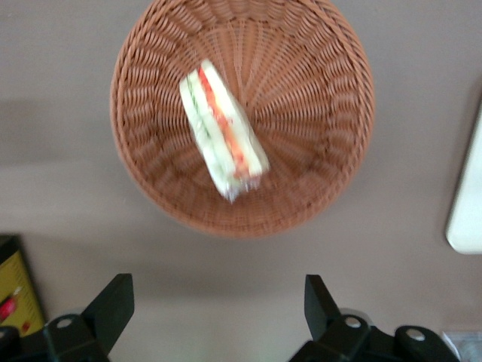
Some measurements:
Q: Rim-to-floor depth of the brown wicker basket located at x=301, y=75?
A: approx. 0.05 m
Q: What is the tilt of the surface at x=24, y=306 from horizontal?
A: approx. 86°
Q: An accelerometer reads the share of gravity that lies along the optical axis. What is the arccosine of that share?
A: approx. 21°
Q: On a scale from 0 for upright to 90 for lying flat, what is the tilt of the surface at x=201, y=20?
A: approx. 37°
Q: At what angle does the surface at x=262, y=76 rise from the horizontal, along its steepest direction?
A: approx. 3°
